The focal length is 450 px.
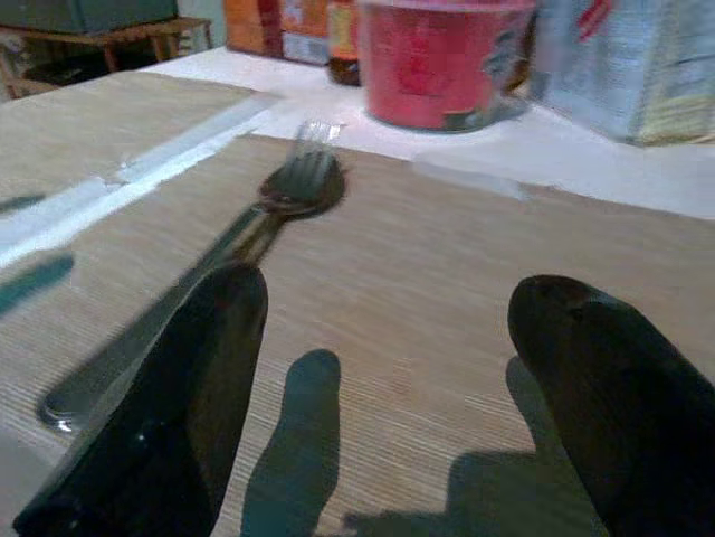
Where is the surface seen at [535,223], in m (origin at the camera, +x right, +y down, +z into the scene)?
(0.088, -0.020, 0.220)

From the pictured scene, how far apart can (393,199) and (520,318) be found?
0.479ft

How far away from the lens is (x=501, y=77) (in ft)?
1.046

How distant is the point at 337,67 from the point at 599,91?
22.6 cm

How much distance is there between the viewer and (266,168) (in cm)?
26.6

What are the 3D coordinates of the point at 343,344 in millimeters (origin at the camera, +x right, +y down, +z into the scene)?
(-4, 27, 153)

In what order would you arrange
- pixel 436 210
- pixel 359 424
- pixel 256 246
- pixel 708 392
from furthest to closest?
pixel 436 210, pixel 256 246, pixel 359 424, pixel 708 392

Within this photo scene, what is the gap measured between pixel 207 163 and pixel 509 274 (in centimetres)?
18.7

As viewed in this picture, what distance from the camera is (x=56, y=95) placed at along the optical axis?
0.370 metres

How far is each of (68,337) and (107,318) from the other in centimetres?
1.3

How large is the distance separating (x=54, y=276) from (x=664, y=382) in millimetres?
202

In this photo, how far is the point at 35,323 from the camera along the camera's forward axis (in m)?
0.159

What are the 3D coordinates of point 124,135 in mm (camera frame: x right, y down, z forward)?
(-157, -87, 303)

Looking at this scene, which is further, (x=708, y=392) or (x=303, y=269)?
(x=303, y=269)

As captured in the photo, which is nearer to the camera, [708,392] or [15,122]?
[708,392]

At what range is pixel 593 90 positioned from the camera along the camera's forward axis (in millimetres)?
334

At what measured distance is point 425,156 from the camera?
11.51 inches

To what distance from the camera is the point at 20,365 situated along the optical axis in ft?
0.472

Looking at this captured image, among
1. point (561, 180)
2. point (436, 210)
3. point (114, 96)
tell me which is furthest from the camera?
point (114, 96)

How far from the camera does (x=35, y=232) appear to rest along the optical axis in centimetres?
20.6

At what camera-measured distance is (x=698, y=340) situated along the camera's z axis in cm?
15.6

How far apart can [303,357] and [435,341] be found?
4.5 cm

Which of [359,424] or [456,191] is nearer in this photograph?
[359,424]
